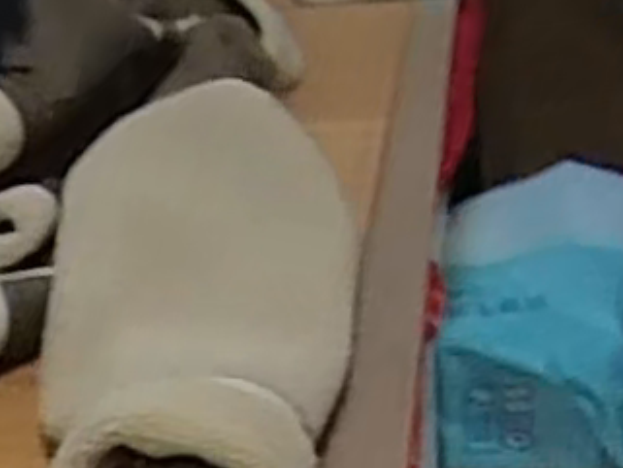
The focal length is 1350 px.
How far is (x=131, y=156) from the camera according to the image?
2.896 ft

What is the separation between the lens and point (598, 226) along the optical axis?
158.1 centimetres

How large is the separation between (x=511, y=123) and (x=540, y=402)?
354 mm

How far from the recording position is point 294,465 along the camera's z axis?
2.241 ft

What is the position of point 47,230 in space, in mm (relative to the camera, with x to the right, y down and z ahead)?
(-174, -3, 885)

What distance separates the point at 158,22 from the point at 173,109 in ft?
0.741

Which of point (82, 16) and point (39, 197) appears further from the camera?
point (82, 16)

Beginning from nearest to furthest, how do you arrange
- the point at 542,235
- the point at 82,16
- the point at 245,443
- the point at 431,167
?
the point at 245,443 → the point at 82,16 → the point at 431,167 → the point at 542,235

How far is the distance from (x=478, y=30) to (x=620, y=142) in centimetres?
29.9

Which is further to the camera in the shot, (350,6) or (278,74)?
(350,6)

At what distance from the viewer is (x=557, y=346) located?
144.3cm

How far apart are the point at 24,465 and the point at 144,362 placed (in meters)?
0.099

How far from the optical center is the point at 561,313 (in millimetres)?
1456

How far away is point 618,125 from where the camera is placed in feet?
5.217

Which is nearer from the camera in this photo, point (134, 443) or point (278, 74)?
point (134, 443)

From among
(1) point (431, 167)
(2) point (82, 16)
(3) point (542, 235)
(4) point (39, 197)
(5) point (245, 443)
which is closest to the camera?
(5) point (245, 443)

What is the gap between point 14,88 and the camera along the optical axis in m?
0.947

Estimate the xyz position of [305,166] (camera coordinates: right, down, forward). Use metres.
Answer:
(-0.004, -0.049, 0.981)

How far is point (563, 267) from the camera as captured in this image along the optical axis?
1539 mm

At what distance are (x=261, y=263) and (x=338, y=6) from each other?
0.608 meters

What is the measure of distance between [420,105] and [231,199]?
52.9cm

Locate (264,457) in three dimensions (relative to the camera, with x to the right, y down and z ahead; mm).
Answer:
(-23, 110, 667)

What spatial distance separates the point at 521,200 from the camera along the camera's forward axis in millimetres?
1561
